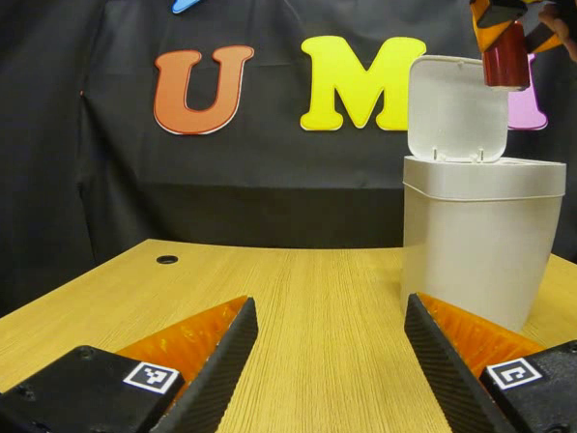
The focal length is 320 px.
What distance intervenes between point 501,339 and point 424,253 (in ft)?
0.782

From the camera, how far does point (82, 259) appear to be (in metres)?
0.822

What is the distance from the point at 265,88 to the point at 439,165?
58.9cm

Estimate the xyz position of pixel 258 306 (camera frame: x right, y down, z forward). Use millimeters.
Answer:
(-50, 161, 466)

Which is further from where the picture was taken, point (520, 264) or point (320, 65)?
point (320, 65)

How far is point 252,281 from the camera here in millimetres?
556

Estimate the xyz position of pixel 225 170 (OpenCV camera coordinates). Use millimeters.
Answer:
(-159, -127, 756)

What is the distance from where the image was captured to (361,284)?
533 millimetres

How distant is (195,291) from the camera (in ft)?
1.668

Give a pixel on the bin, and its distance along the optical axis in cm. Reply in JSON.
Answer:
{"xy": [483, 245], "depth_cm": 27.4}

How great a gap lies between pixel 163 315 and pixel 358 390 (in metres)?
0.297

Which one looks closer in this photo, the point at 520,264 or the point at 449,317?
the point at 449,317

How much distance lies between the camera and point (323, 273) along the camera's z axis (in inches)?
23.27

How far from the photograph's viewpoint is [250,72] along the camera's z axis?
0.722 meters

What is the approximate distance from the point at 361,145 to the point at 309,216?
0.231 metres

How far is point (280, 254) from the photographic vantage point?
0.692 metres

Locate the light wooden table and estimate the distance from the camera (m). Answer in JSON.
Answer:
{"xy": [319, 362], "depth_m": 0.330}

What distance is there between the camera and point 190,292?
503mm

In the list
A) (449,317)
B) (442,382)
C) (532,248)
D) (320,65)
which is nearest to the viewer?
(442,382)
